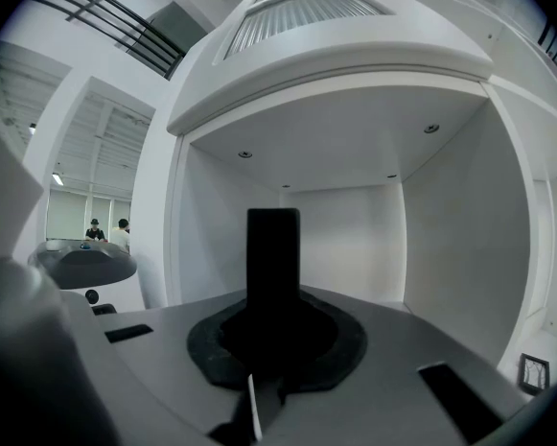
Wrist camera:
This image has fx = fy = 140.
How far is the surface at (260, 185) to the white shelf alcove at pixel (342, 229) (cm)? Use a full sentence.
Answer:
The 3D distance between the surface at (260, 185) and the white shelf alcove at pixel (342, 229) comes to 18.0 centimeters.
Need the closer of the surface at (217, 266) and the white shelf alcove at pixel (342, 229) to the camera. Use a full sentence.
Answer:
The nearer to the camera, of the surface at (217, 266) and the white shelf alcove at pixel (342, 229), is the surface at (217, 266).
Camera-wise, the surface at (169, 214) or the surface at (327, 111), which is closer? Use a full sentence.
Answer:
Looking at the surface at (169, 214) and the surface at (327, 111), the camera sits closer to the surface at (327, 111).
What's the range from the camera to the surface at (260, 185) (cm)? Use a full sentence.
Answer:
Measured from the camera, the surface at (260, 185) is 23.9 centimeters away.
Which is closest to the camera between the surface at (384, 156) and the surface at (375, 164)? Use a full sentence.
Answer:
When the surface at (384, 156) and the surface at (375, 164) are compared by distance to the camera, the closer is the surface at (384, 156).
